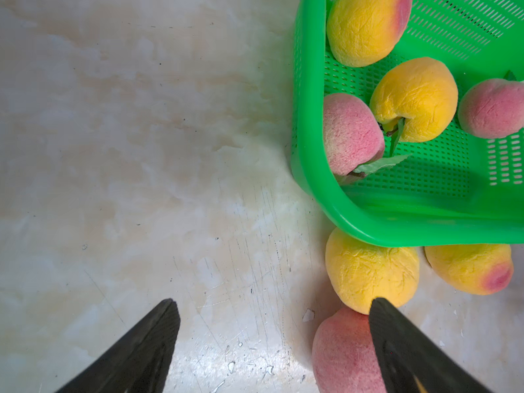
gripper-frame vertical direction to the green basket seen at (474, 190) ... down
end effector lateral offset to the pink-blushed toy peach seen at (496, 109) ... right 27.1cm
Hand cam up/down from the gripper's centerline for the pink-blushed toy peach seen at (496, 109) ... up
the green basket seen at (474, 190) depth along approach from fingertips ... 21.9cm
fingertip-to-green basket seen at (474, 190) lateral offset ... right 29.2cm
